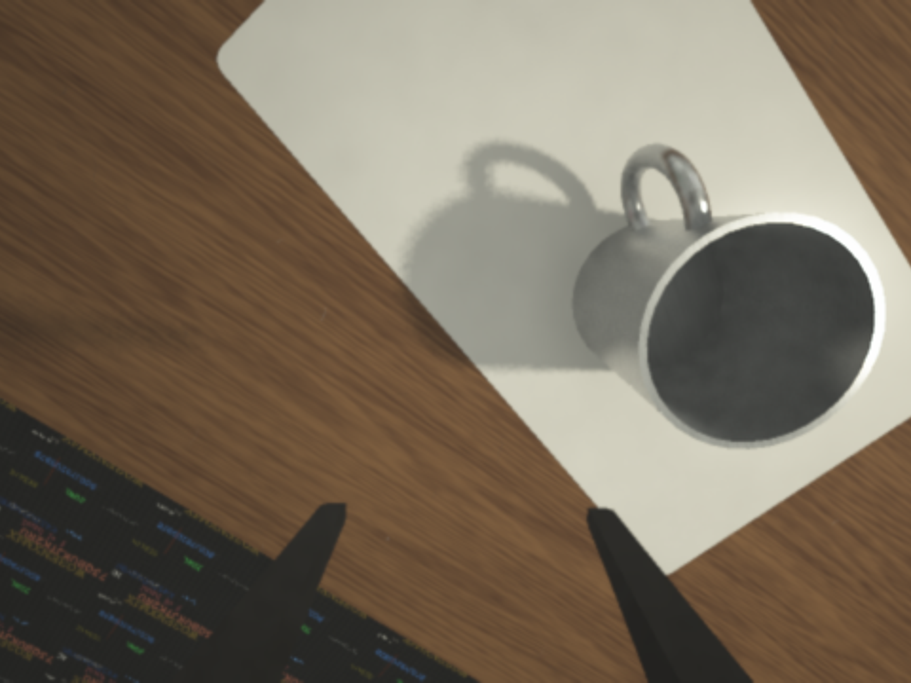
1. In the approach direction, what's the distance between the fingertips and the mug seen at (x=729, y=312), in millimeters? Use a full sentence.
Looking down the gripper's axis, the fingertips are behind the mug seen at (x=729, y=312) by 155 millimeters.
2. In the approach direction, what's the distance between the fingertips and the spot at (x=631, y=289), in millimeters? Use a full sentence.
Looking down the gripper's axis, the fingertips are behind the spot at (x=631, y=289) by 83 millimeters.
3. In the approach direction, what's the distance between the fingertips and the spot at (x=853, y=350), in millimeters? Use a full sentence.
Looking down the gripper's axis, the fingertips are behind the spot at (x=853, y=350) by 72 millimeters.
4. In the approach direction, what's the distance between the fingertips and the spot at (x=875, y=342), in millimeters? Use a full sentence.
Looking down the gripper's axis, the fingertips are behind the spot at (x=875, y=342) by 65 millimeters.
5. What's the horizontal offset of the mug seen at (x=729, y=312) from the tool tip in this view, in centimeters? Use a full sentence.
Relative to the jaws, the side-to-side position of the mug seen at (x=729, y=312) is 15 centimeters right.
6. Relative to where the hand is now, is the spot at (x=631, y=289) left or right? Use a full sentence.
With respect to the fingers, the spot at (x=631, y=289) is located on the right.
